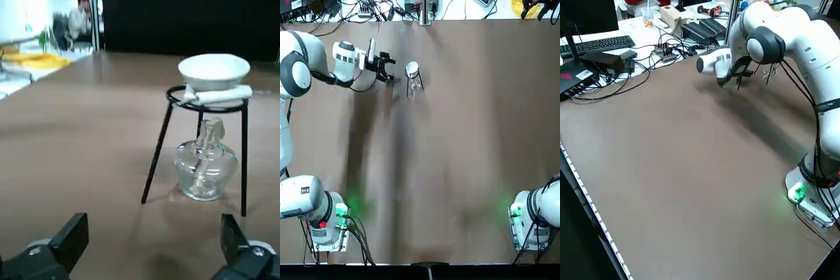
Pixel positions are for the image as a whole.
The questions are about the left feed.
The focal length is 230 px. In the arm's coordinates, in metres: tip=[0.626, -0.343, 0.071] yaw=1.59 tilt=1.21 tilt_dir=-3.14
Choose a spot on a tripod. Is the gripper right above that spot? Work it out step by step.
Tripod: pixel (244, 158)
Where the gripper would land: (154, 277)
Gap right in the picture ≈ 0.091 m
Gap up in the picture ≈ 0.100 m
Picture right, in the arm's axes = (cos(yaw), sin(yaw)) = (cos(1.59), sin(1.59)) = (-0.019, 1.000)
Picture up, in the arm's axes = (-sin(yaw), cos(yaw)) = (-1.000, -0.019)
Move = gap right · picture right + gap up · picture up = 0.091 · (-0.019, 1.000) + 0.100 · (-1.000, -0.019) = (-0.102, 0.089) m
New position = tip + move = (0.626, -0.343) + (-0.102, 0.089) = (0.524, -0.254) m
Distance to move = √((-0.102)² + 0.089²) = 0.135 m
Lined up (within 0.02 m)? 0.135 ≥ 0.02, so no
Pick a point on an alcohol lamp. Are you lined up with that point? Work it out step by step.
Alcohol lamp: pixel (205, 169)
Where the gripper would land: (154, 277)
Gap right in the picture ≈ 0.051 m
Gap up in the picture ≈ 0.102 m
Picture right, in the arm's axes = (cos(yaw), sin(yaw)) = (cos(1.59), sin(1.59)) = (-0.019, 1.000)
Picture up, in the arm's axes = (-sin(yaw), cos(yaw)) = (-1.000, -0.019)
Move = gap right · picture right + gap up · picture up = 0.051 · (-0.019, 1.000) + 0.102 · (-1.000, -0.019) = (-0.103, 0.049) m
New position = tip + move = (0.626, -0.343) + (-0.103, 0.049) = (0.523, -0.294) m
Distance to move = √((-0.103)² + 0.049²) = 0.114 m
Lined up (within 0.02 m)? 0.114 ≥ 0.02, so no
